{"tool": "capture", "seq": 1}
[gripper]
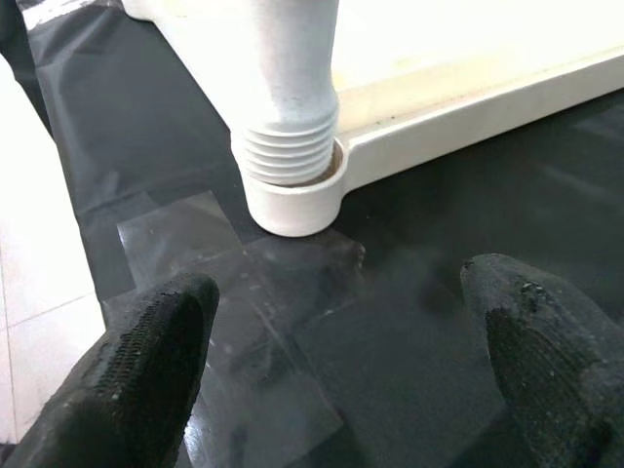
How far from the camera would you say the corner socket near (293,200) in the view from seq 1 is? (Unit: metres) 0.176 meters
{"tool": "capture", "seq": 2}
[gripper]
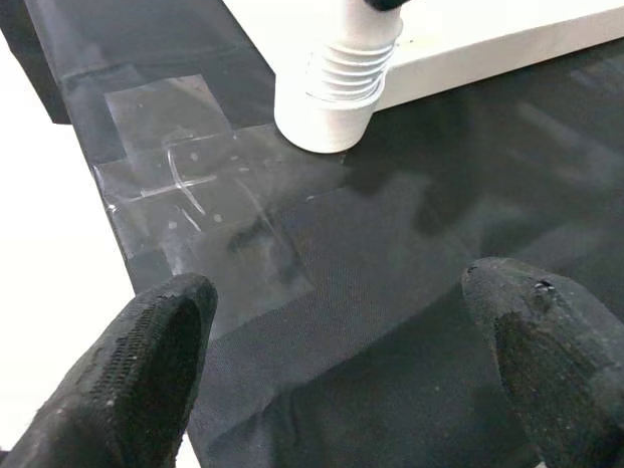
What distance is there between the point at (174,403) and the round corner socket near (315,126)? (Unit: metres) 0.146 meters
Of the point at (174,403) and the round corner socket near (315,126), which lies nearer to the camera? The point at (174,403)
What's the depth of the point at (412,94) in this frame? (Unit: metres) 0.229 meters
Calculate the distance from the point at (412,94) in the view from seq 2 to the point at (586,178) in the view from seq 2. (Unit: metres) 0.120 meters
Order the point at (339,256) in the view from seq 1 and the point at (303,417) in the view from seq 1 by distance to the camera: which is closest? The point at (303,417) in the view from seq 1
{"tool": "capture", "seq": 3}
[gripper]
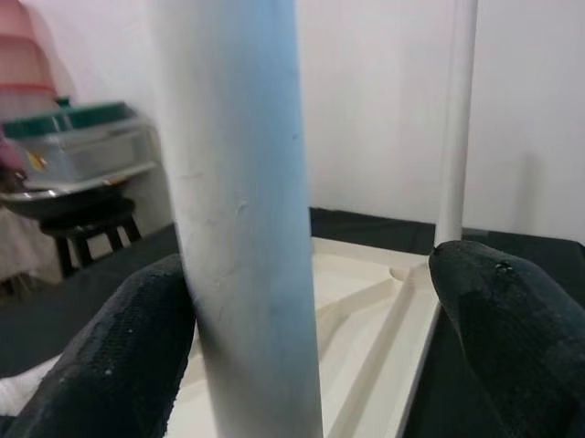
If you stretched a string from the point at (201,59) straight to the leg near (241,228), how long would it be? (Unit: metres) 0.032 meters
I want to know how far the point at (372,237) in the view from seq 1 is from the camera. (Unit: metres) 0.200 meters
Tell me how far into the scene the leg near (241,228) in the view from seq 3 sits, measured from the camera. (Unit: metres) 0.072 meters
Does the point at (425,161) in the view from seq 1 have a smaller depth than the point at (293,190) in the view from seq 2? No
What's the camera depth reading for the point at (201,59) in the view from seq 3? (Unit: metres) 0.064 meters
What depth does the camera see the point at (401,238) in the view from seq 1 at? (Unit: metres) 0.201 meters
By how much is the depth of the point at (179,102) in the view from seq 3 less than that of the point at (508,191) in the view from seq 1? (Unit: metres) 0.157 meters
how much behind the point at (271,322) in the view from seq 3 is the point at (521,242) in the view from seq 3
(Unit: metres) 0.546 meters
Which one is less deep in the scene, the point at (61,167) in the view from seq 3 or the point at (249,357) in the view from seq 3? The point at (249,357) in the view from seq 3
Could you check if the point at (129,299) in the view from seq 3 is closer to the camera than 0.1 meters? Yes
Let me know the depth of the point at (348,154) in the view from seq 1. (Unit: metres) 0.189 meters
